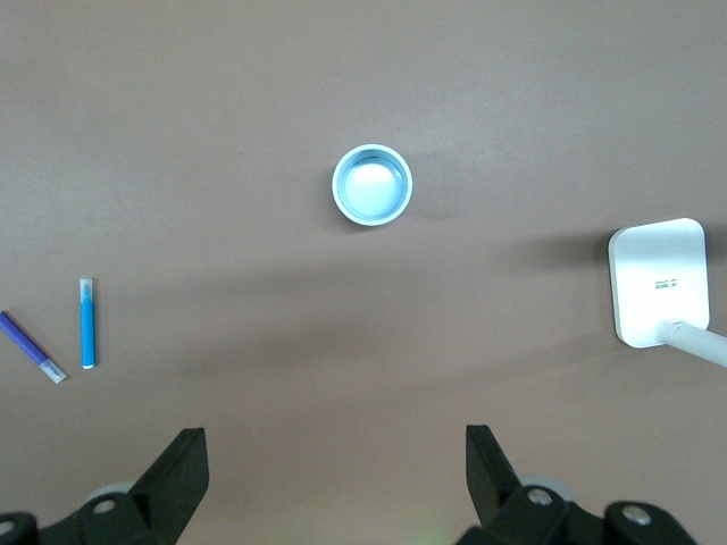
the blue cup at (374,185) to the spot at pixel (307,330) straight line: 8.7 in
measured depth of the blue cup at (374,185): 22.5 in
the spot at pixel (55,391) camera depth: 25.4 in
